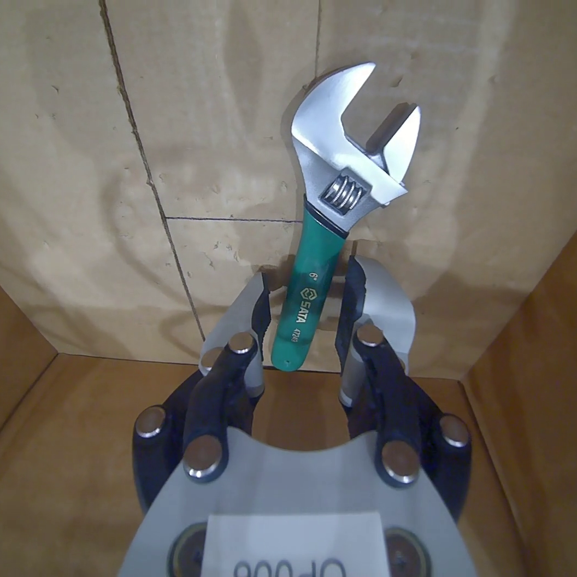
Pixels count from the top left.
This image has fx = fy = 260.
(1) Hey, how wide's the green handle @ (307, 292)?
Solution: About 0.018 m.
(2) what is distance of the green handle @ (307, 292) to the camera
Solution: Roughly 0.120 m from the viewpoint.
